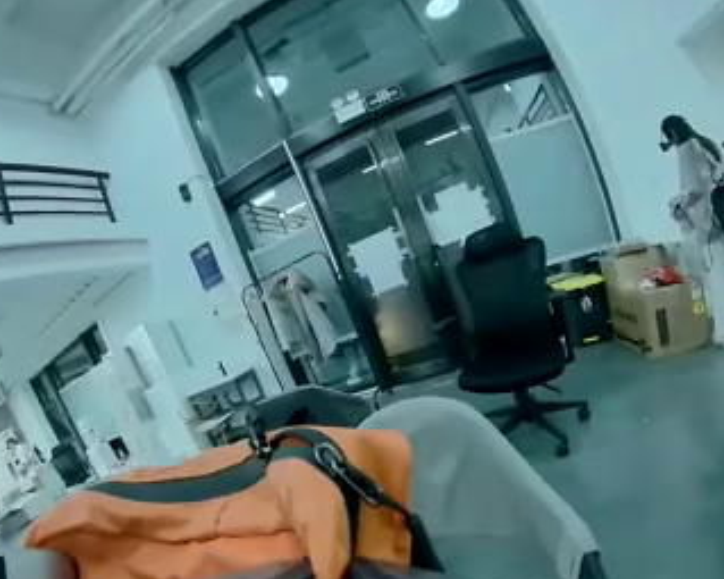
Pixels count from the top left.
Input: Say the depth of the surface at (384, 287). Roughly is fine. Reply in plain English.
Output: Looking through the camera, the surface at (384, 287) is about 3.4 meters away.
Input: Depth reading at the surface at (146, 178)? Roughly is fine. Reply in plain English.
Output: The surface at (146, 178) has a depth from the camera of 3.7 meters.
Input: I want to know how far the surface at (203, 166) is from the camera. Roughly is fine. Reply in plain English.
Output: In this image, the depth of the surface at (203, 166) is roughly 3.7 meters.
Input: What's the range from the camera to the surface at (425, 216)? Roughly is fine. Reply in plain English.
Output: The camera sees the surface at (425, 216) at a depth of 3.3 meters.
Input: From this vantage point, how far off is the surface at (257, 98)? Roughly is fine. Reply in plain English.
Output: The distance from the camera to the surface at (257, 98) is 3.7 meters.
Input: What's the 3D distance the surface at (384, 287) to the surface at (425, 216)? Roughly is fine. Reply in plain English.
Output: The Euclidean distance from the surface at (384, 287) to the surface at (425, 216) measures 0.8 meters.
Input: camera to the surface at (359, 368) distance pls
Roughly is fine. Reply in plain English.
Output: The camera is separated from the surface at (359, 368) by 3.4 meters.
Input: How far is the surface at (203, 166) located from the surface at (257, 98)? Roughly is fine. Reply in plain English.
Output: distance from the surface at (203, 166) to the surface at (257, 98) is roughly 0.9 meters
